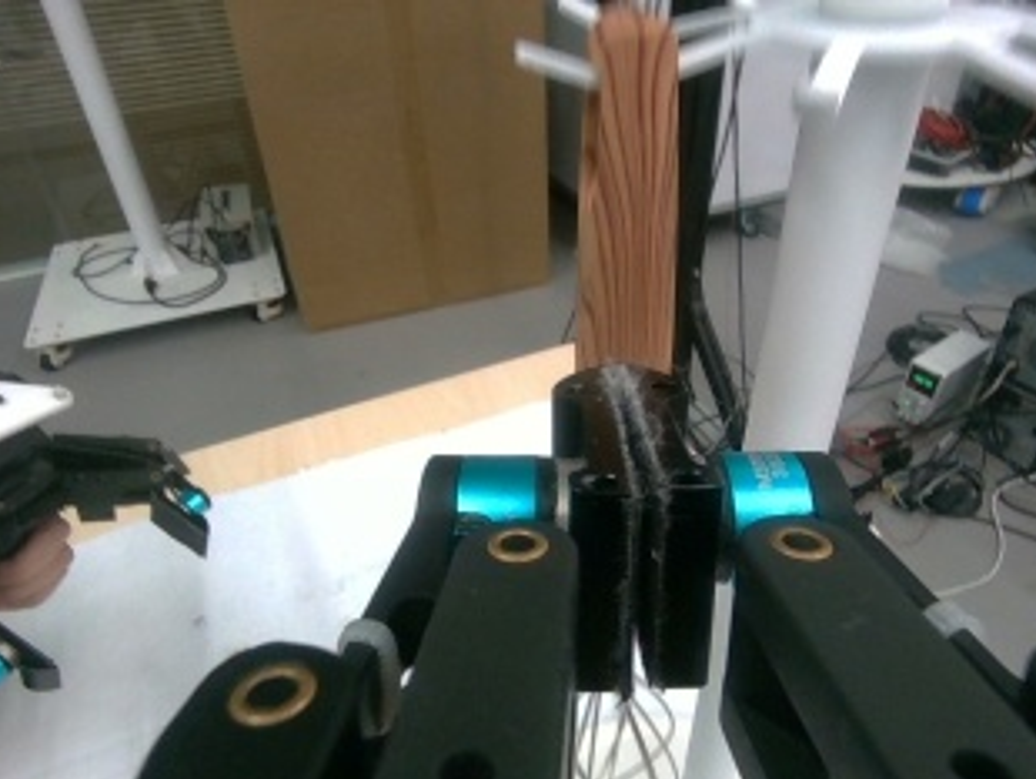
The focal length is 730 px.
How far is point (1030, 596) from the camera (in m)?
1.28
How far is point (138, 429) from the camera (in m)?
1.70
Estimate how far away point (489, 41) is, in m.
1.77
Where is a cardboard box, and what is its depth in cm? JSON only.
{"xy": [399, 152], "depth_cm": 183.9}
